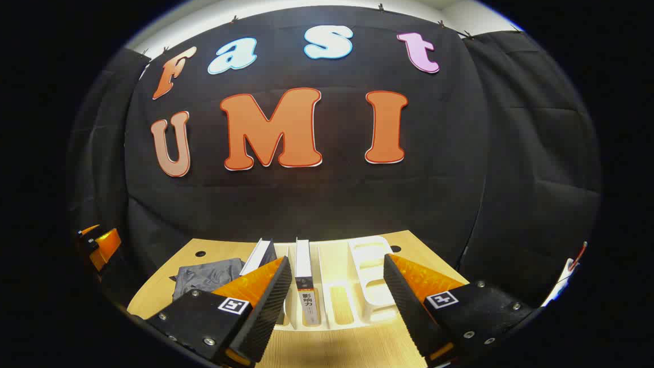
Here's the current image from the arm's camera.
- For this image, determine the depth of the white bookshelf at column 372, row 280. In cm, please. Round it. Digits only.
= 36
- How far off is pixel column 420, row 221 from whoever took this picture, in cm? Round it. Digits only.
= 84
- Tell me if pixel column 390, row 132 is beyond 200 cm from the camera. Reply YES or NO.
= NO.
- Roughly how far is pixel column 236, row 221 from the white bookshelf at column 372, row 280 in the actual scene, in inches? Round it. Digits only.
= 26
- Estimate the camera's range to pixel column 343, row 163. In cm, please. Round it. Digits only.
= 72
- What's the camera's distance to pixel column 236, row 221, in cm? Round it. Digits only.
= 75
